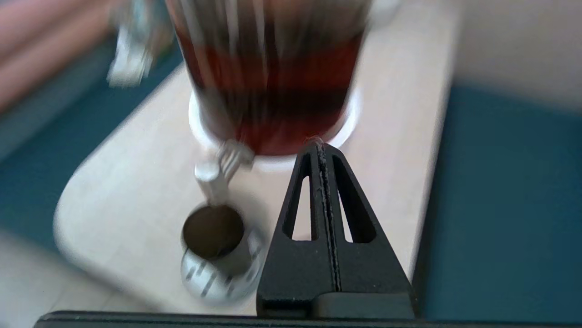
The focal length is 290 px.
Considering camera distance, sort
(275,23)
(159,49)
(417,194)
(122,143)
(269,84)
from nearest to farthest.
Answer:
(275,23) → (269,84) → (417,194) → (122,143) → (159,49)

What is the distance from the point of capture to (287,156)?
315 millimetres

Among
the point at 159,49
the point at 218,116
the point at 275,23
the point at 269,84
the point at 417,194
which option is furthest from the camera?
the point at 159,49

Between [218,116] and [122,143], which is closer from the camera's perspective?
[218,116]

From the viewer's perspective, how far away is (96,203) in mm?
560

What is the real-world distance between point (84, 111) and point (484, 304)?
1521 millimetres

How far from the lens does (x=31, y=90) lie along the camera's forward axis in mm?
1001

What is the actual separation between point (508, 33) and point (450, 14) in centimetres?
24.4

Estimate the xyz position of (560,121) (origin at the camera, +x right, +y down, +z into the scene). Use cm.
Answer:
(98.8, -15.8, 106.5)

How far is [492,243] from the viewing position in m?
0.81

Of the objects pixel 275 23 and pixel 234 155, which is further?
pixel 234 155

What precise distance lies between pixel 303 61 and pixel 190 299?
1.320 feet

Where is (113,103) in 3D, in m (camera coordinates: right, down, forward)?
(-0.745, -0.259, 1.229)

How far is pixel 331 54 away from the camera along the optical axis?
23.1 cm

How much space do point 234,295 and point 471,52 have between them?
3.937 feet

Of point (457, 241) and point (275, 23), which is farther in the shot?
point (457, 241)

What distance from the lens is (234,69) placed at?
23.8 cm

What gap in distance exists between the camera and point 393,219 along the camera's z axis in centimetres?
54.1

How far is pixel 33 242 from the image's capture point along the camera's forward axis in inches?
33.70

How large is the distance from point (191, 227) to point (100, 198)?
1.077ft

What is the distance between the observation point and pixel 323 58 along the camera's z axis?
23.0cm

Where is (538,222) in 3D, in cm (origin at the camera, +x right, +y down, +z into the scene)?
(71.1, 16.7, 83.7)

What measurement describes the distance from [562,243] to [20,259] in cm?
187.6
